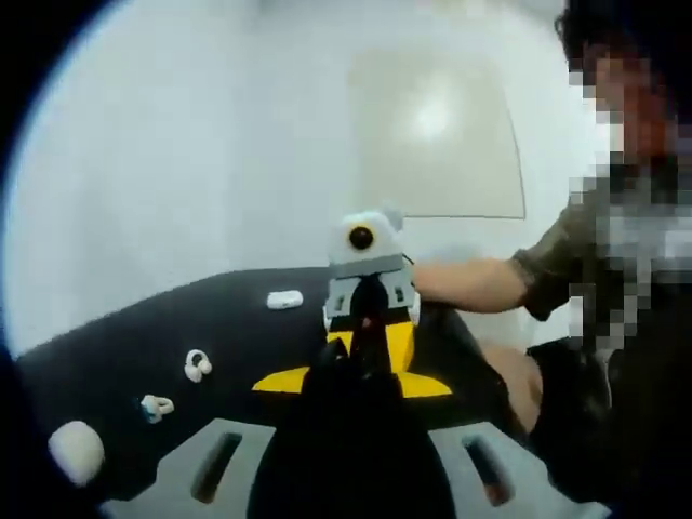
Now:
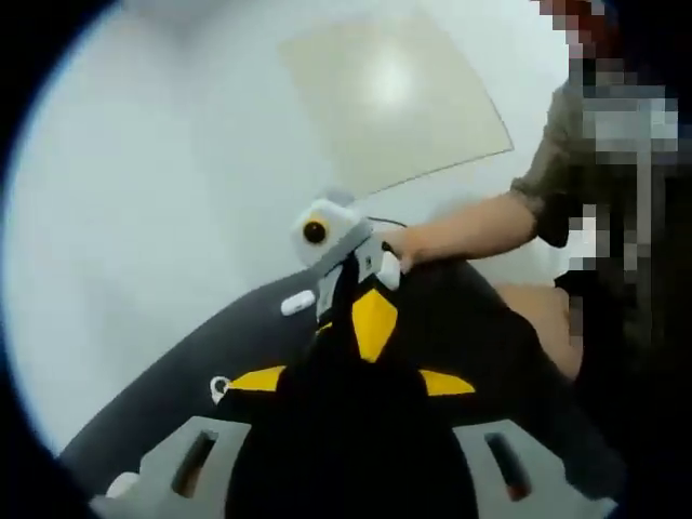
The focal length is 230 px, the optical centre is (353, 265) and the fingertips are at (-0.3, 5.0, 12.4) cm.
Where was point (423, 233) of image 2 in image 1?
[429, 273]
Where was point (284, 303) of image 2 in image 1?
[271, 296]
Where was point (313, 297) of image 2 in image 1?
[301, 299]
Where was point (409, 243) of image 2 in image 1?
[417, 280]
